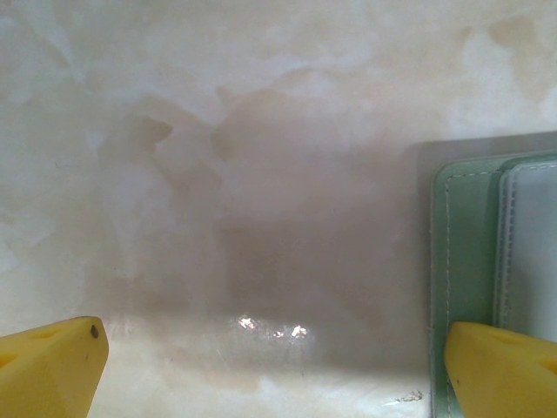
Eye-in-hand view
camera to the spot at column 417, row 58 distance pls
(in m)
Around 0.086 m

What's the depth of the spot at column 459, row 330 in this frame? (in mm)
Around 88 mm

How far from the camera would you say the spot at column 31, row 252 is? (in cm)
Around 11.0 cm

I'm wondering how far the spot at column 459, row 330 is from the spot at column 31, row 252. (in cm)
Around 13.0 cm

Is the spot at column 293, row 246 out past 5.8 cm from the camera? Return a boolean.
True

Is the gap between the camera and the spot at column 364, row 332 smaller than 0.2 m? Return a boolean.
True

